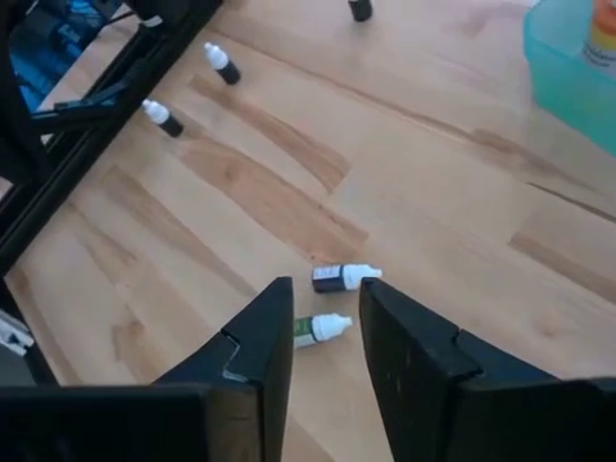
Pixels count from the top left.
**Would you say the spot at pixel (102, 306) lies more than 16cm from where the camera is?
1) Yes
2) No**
1

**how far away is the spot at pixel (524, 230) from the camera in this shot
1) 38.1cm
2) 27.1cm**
2

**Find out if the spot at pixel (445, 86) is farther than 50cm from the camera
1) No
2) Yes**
1

